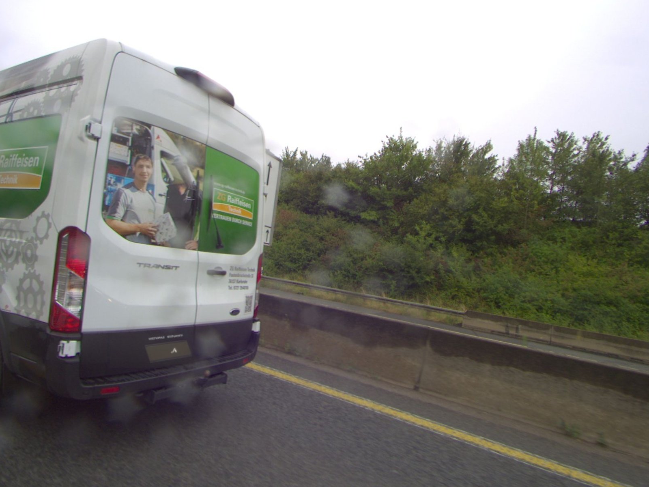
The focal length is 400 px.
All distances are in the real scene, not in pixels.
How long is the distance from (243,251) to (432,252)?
26798mm

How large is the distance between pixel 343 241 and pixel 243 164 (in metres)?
28.9

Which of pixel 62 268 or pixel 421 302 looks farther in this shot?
pixel 421 302

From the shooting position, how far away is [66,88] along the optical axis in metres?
2.64

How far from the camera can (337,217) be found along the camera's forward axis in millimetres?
36034

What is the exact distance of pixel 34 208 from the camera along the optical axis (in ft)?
8.31

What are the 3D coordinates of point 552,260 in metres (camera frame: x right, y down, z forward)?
(15.03, 1.12, 27.15)

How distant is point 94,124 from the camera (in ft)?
7.80

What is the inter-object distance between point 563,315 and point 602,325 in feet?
6.01

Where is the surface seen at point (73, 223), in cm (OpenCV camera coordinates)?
(-151, -12, 234)

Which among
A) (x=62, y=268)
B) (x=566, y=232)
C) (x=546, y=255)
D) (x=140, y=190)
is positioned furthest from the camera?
(x=566, y=232)

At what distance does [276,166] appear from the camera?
3947 mm

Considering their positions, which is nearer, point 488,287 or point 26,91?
point 26,91

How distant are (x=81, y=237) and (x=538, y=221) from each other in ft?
117

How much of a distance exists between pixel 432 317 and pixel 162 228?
21597 millimetres

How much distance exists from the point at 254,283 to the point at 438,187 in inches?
1165

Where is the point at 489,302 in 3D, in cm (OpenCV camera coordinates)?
(1012, 353, 2502)

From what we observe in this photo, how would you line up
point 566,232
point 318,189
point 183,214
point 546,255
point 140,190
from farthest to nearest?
1. point 318,189
2. point 566,232
3. point 546,255
4. point 183,214
5. point 140,190

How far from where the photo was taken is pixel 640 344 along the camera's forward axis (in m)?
18.0

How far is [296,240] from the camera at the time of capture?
33367 millimetres

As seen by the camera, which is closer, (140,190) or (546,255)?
(140,190)

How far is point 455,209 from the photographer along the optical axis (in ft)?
102

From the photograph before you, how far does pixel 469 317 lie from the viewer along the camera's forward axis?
840 inches
